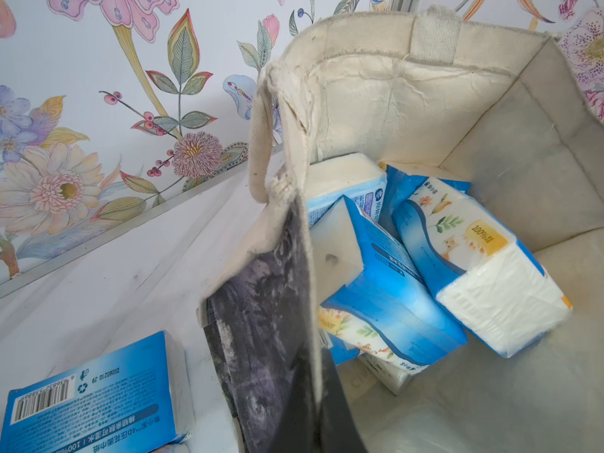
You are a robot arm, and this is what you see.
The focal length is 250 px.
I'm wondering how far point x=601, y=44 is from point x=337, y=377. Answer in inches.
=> 22.1 in
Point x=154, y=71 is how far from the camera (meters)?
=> 0.344 m
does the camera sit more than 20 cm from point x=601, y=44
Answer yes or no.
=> Yes
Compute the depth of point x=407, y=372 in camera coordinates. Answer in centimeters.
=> 20.0 cm
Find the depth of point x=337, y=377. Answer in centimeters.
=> 7.9 cm
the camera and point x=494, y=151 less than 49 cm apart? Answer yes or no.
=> Yes
